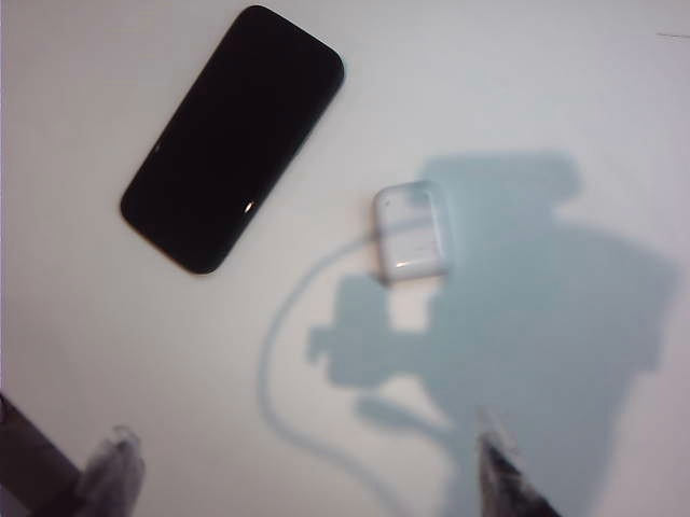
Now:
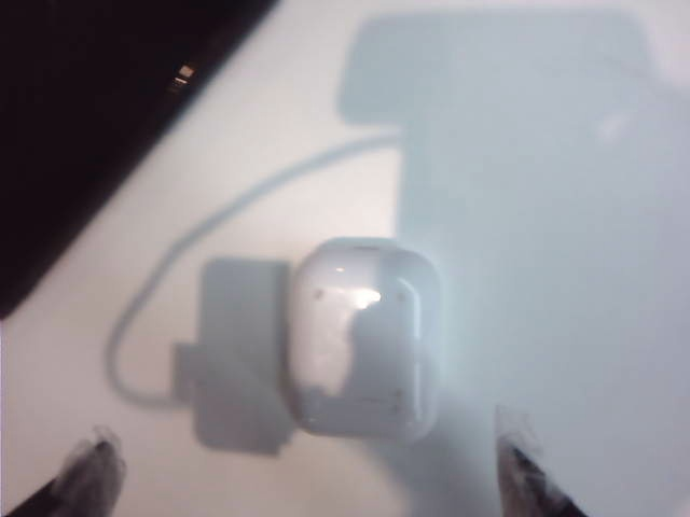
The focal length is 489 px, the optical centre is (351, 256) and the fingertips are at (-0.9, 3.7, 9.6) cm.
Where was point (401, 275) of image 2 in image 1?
[425, 187]
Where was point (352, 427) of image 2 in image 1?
[415, 268]
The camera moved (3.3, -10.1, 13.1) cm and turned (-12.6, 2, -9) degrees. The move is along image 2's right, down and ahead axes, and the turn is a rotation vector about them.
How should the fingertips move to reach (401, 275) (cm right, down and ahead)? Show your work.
In image 1: (425, 187)
Lens distortion: small
Without the rotation = (425, 187) rotated by (12.6, -2, 9) degrees = (430, 85)
Parallax in y = 85 − 275 = -190 px
Pixels from centre = 85 − 256 = -171 px
Depth = (focal length × move down − pixels from centre × move ahead) / parallax = (489 × (-10.1) − (-171) × 13.1) / (-190) = (-4938.9 − (-2240.1)) / (-190) = -2698.8 / (-190) = 14.2 cm
Right of the camera = (x − centre x) × depth / focal length = (401 − 351) × 14.2 / 489 = 1.5 cm
Down from the camera = (y − centre y) × depth / focal length = (275 − 256) × 14.2 / 489 = 0.6 cm
Offset = (right, down, depth) − fingertips = (1.5, 0.6, 14.2) − (-0.9, 3.7, 9.6) = (2.4, -3.1, 4.6) cm
Would closing now pinch that exact spot? no
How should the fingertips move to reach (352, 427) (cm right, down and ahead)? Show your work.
In image 1: (415, 268)
Lens distortion: small
Without the rotation = (415, 268) rotated by (12.6, -2, 9) degrees = (404, 169)
Parallax in y = 169 − 427 = -258 px
Pixels from centre = 169 − 256 = -87 px
Depth = (focal length × move down − pixels from centre × move ahead) / parallax = (489 × (-10.1) − (-87) × 13.1) / (-258) = (-4938.9 − (-1139.7)) / (-258) = -3799.2 / (-258) = 14.7 cm
Right of the camera = (x − centre x) × depth / focal length = (352 − 351) × 14.7 / 489 = 0.0 cm
Down from the camera = (y − centre y) × depth / focal length = (427 − 256) × 14.7 / 489 = 5.1 cm
Offset = (right, down, depth) − fingertips = (0.0, 5.1, 14.7) − (-0.9, 3.7, 9.6) = (0.9, 1.4, 5.1) cm
Would closing now pinch that exact spot? no
